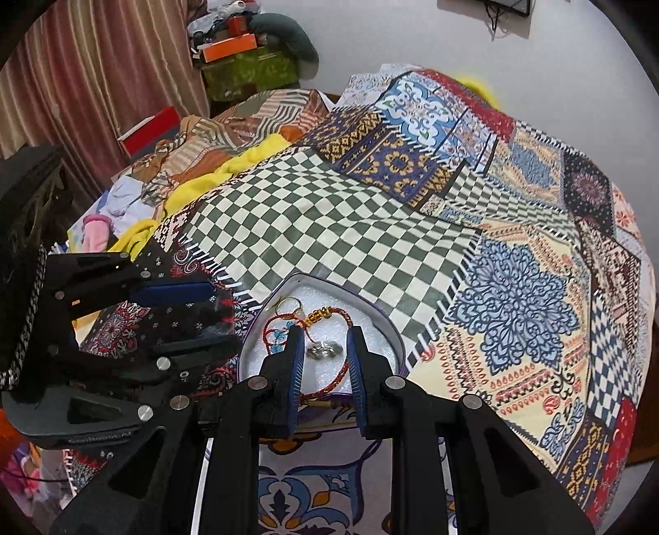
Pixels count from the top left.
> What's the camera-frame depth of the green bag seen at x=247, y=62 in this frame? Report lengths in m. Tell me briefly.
0.962 meters from the camera.
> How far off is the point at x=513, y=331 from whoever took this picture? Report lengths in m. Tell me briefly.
Somewhere near 0.154 meters.
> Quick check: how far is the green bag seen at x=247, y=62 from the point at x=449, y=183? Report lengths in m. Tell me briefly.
It's about 1.311 meters.
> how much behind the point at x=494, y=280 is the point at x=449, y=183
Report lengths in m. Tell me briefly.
0.129 meters.
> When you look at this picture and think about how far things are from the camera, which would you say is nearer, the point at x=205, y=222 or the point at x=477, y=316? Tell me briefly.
The point at x=477, y=316 is closest.
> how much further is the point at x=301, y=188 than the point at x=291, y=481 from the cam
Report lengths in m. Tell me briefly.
It's 0.153 meters farther away.
